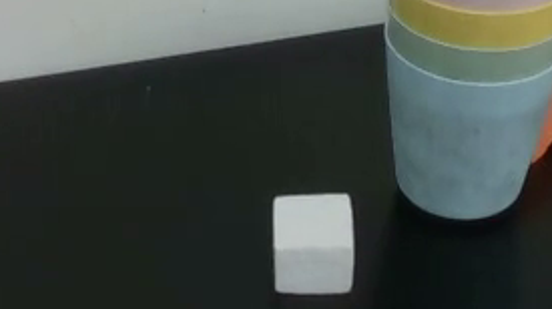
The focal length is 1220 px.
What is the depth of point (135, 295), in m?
0.52
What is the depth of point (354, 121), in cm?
63.4
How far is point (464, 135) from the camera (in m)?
0.53
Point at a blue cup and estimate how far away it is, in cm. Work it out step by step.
Position in the image: (466, 137)
Endpoints: (393, 125), (539, 134)
Span in the image = sqrt((539 - 393)**2 + (134 - 125)**2) = 146 px
Physical span ~ 6.5 cm
Depth = focal length * physical span / span in the image = 1220 * 6.5 / 146 = 54.3 cm
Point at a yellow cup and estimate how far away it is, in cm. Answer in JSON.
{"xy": [462, 27], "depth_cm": 48.8}
